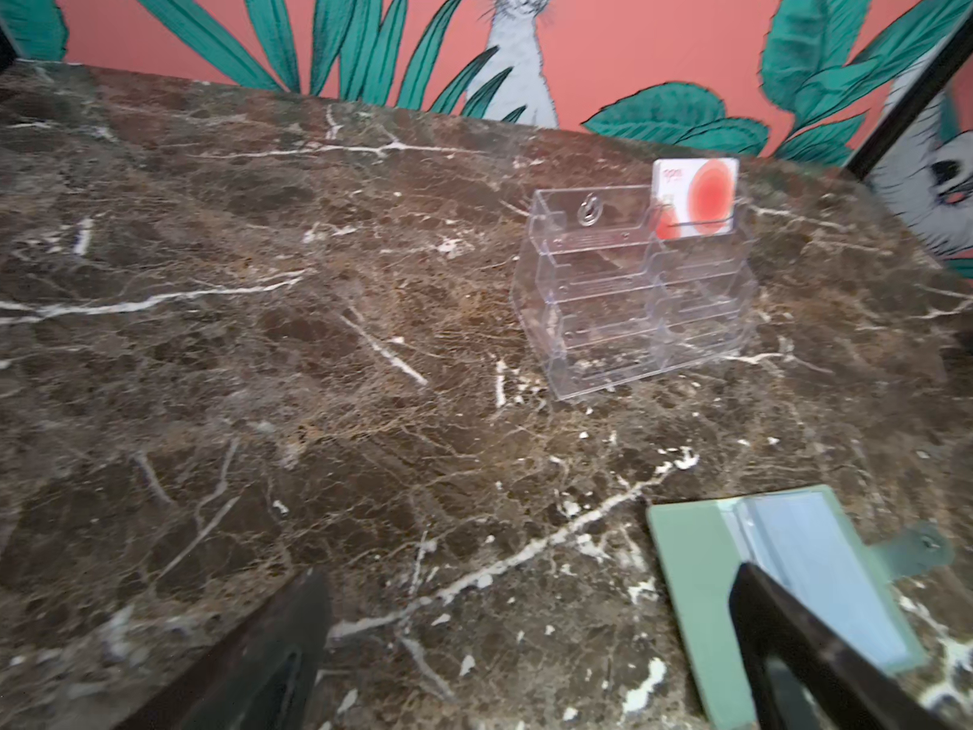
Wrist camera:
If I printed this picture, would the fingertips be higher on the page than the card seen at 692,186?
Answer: no
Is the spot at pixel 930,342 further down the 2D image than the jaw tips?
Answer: no
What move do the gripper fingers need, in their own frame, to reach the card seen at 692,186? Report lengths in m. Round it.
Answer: 0.14 m to the right / 0.05 m up / 0.29 m forward
